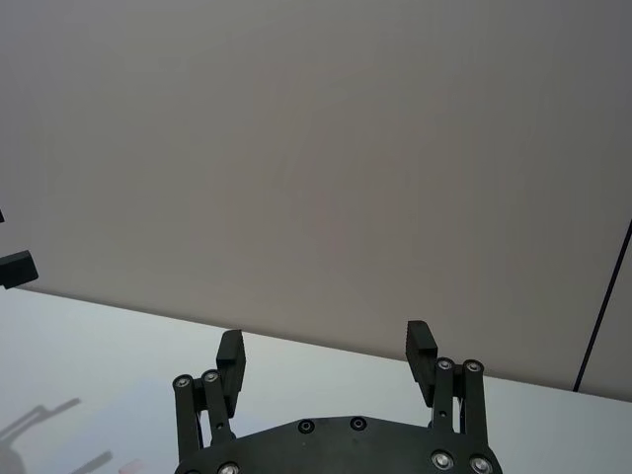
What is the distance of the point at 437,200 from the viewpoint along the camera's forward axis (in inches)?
15.94

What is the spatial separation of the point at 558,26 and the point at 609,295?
273 millimetres

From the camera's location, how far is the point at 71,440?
1.162ft

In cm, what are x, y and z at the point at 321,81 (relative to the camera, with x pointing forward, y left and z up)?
(38.1, -0.3, 15.3)

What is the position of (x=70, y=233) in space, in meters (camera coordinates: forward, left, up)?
(0.549, 0.353, 0.005)

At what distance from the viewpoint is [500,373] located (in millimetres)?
466

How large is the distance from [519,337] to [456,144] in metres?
0.241

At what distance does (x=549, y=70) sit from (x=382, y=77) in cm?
14.3

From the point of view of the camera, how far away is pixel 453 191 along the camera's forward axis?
0.396 metres

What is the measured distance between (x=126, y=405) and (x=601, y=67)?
1.767 ft

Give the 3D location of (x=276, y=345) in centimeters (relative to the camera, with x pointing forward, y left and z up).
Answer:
(48.1, 5.1, -13.4)

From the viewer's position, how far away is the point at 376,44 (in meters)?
0.356

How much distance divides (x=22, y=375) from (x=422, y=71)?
518 millimetres

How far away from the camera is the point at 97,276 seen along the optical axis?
570 millimetres

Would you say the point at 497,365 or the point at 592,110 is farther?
the point at 497,365

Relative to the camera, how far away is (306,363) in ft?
1.487

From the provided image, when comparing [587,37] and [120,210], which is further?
[120,210]

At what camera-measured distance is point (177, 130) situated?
1.457 feet

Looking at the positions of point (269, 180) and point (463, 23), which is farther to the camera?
point (269, 180)

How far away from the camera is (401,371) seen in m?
0.447

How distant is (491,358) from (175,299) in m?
0.422
